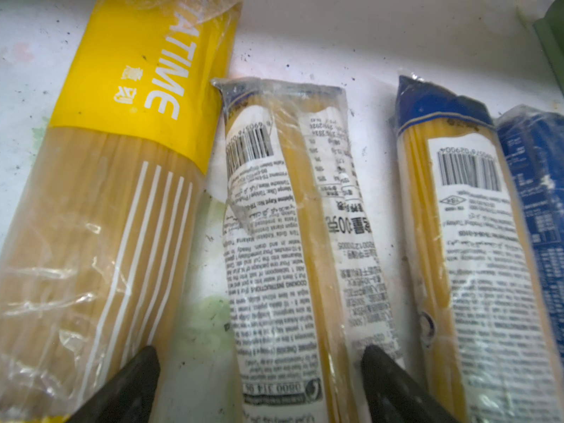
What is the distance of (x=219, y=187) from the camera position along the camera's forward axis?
0.139 m

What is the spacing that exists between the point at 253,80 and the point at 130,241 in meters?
0.102

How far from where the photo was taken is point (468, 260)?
0.116 m

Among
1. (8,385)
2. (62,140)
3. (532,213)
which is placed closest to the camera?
(8,385)

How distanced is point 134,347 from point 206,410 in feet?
0.155

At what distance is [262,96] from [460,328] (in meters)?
0.139

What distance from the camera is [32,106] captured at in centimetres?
13.1

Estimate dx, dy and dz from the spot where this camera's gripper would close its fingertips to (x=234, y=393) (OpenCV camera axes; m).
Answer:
(-0.012, 0.025, 0.014)

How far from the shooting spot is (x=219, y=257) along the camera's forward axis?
124 millimetres

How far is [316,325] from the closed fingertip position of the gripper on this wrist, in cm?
2.7

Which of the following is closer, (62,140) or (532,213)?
(62,140)

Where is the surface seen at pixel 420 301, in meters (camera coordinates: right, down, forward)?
(0.066, 0.042, 0.121)

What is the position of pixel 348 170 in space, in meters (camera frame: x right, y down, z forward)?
(0.035, -0.020, 0.133)

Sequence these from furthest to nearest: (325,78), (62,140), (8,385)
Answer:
(325,78)
(62,140)
(8,385)

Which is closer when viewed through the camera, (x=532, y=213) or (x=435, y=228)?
(x=435, y=228)

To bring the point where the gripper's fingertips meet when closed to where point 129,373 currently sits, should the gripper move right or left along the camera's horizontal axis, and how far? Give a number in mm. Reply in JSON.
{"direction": "left", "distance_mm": 39}

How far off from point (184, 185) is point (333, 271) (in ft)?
0.248

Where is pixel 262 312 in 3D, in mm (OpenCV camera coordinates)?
(-8, 38, 93)

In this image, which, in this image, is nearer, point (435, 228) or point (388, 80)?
point (435, 228)

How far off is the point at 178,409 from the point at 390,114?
0.215 m

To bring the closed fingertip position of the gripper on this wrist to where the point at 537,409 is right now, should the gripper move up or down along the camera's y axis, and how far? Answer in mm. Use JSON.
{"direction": "down", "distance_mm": 18}

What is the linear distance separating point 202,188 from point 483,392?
146 mm

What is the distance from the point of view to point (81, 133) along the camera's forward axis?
101 mm

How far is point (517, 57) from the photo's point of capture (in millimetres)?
245

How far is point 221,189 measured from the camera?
139mm

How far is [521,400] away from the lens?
100mm

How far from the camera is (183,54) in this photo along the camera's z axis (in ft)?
0.424
